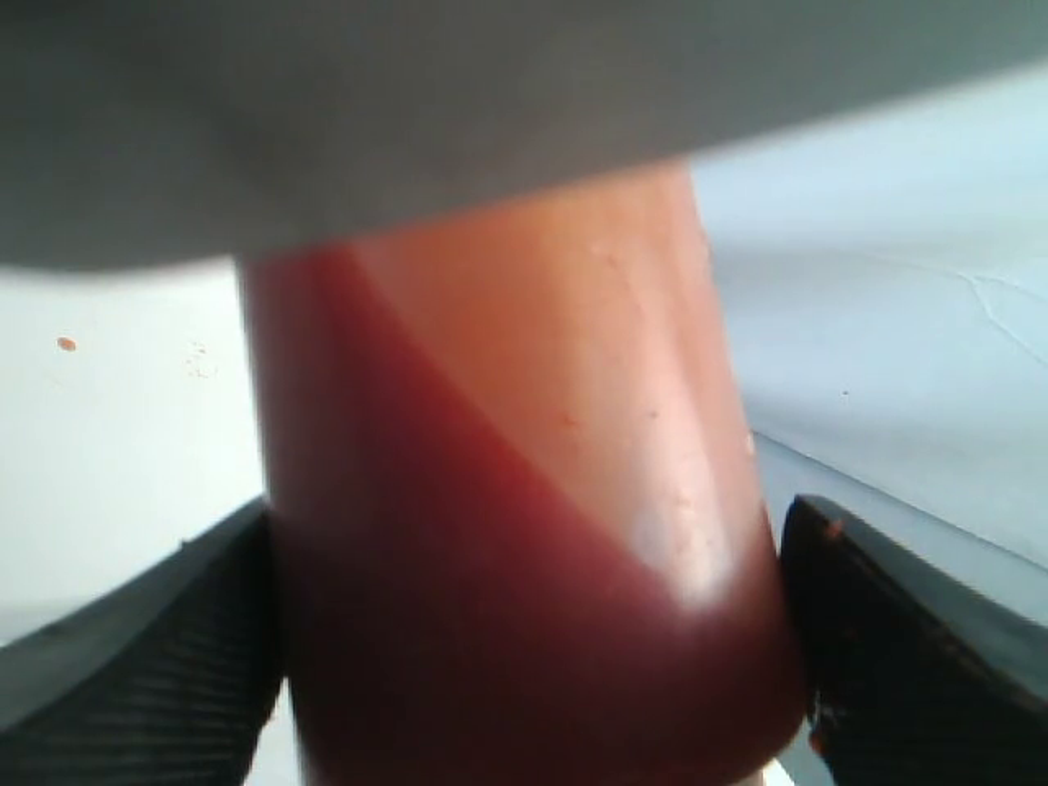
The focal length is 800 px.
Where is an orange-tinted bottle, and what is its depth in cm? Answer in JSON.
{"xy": [529, 573], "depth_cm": 8.9}
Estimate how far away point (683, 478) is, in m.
0.096
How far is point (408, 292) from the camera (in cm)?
9.6
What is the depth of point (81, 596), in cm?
24.0
